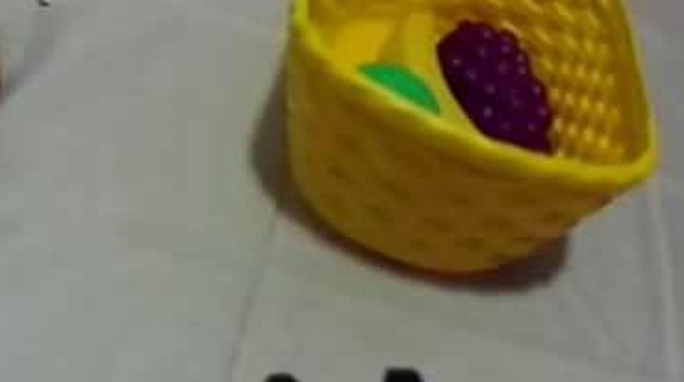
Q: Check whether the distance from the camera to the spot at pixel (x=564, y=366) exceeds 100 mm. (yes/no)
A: yes
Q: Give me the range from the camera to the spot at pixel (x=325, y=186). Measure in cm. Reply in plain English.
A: The camera is separated from the spot at pixel (x=325, y=186) by 33.3 cm.
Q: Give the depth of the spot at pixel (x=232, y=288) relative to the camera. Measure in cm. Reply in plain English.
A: Measured from the camera, the spot at pixel (x=232, y=288) is 32.2 cm away.
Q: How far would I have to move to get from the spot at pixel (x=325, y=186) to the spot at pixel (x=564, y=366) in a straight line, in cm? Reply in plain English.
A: From the spot at pixel (x=325, y=186) to the spot at pixel (x=564, y=366) it is 14.9 cm.
